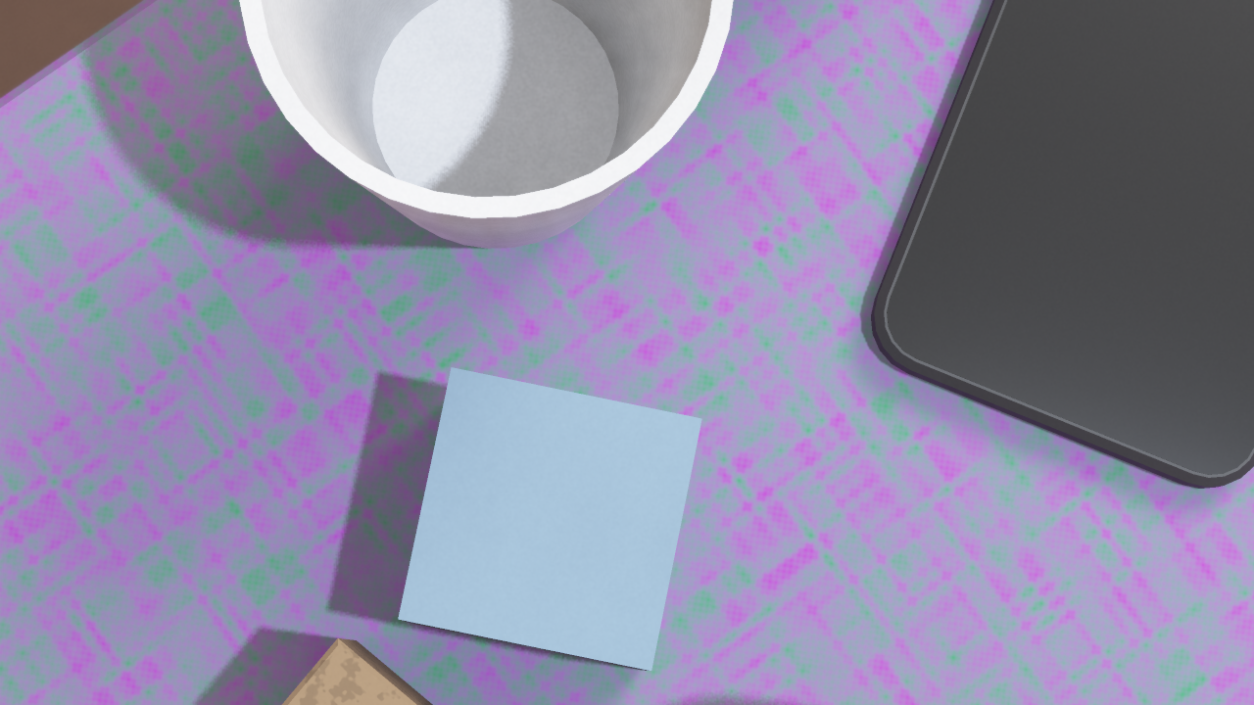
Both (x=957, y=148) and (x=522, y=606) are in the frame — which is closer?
(x=522, y=606)

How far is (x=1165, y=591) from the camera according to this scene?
1.588 feet

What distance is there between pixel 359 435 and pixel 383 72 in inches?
2.53

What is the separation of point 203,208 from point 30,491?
0.191 ft

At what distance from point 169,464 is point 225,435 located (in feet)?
0.036

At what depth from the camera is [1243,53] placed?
0.487m

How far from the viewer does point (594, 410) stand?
17.42 inches

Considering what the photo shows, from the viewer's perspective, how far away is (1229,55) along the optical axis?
487 millimetres

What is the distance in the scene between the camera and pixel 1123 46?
0.486 meters

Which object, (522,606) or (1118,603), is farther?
(1118,603)

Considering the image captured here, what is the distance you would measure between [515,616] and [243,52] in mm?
120

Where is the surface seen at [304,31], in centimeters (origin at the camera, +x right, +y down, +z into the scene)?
(-5.0, -4.9, 42.2)

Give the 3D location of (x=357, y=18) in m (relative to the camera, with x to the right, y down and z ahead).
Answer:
(-0.045, -0.056, 0.459)

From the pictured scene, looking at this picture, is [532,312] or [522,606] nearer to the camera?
[522,606]

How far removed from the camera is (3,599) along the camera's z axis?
0.477 m

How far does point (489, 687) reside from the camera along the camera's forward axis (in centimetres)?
47.8

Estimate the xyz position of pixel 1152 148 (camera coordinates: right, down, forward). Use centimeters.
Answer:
(9.3, -3.6, 48.5)

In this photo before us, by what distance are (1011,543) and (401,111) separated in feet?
0.434

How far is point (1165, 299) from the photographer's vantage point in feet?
1.580

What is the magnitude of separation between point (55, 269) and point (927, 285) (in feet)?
0.504

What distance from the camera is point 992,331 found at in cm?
48.0
